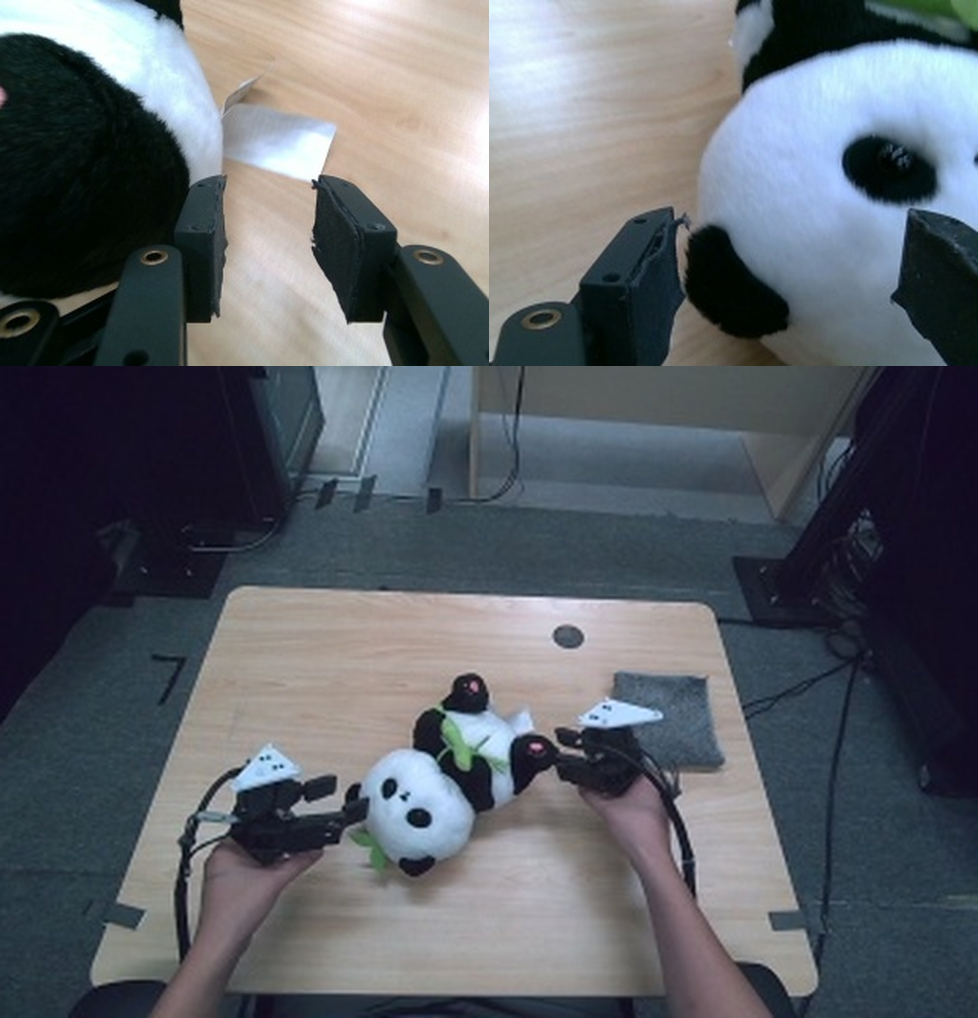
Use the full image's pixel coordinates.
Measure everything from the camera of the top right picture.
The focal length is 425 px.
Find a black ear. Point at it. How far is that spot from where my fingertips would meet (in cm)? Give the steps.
Where the fingertips would meet: at (786, 241), depth ≈ 11.2 cm
Black ear: at (729, 292), depth ≈ 14.4 cm
Forward = object depth - fingertip depth = 14.4 - 11.2 = 3.2 cm
Right of the fingertips ≈ -1.6 cm
Down from the fingertips ≈ 1.8 cm
Total distance = √(forward² + right² + down²) = √(3.2² + (-1.6)² + 1.8²) = 4.0 cm
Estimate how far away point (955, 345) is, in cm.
8.1
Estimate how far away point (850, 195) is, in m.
0.14
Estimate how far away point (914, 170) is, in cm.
14.3
